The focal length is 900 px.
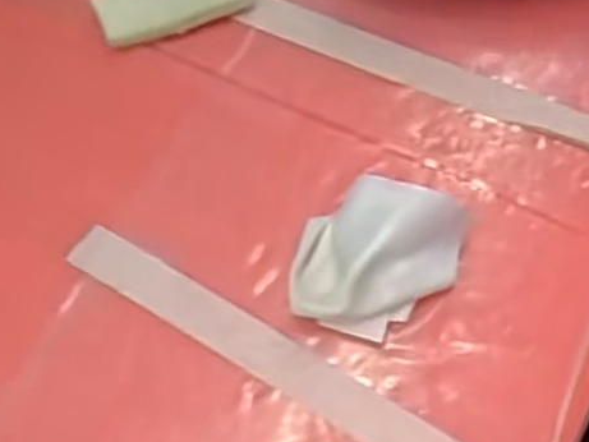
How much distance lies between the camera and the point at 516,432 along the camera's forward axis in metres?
0.32

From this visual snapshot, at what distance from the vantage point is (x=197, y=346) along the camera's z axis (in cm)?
35.0

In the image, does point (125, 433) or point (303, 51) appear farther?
point (303, 51)

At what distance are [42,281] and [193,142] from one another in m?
0.09

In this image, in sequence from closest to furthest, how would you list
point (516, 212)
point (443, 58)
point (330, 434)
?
point (330, 434), point (516, 212), point (443, 58)

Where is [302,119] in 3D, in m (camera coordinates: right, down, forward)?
(0.004, -0.044, 0.393)

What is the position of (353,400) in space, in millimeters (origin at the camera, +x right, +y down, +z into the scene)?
(22, 67, 334)

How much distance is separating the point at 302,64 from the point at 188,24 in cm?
5.4

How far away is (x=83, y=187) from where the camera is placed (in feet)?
1.26

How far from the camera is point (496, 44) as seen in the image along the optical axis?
1.310 feet

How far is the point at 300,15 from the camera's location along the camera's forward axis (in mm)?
416

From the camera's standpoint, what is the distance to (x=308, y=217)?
1.209 feet

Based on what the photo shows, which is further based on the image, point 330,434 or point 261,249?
point 261,249

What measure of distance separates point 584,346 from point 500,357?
3.3 cm

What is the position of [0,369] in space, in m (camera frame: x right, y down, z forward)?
(-0.110, 0.056, 0.348)

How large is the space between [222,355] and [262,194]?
0.234 ft

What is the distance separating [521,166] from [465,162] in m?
0.02

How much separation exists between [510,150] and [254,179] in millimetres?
109

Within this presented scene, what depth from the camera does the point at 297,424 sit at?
13.05 inches

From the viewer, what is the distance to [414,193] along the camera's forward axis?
34.5cm

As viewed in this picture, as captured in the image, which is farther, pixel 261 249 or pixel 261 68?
pixel 261 68

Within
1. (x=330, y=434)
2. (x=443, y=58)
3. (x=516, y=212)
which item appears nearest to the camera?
(x=330, y=434)

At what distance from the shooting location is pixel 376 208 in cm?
34.5
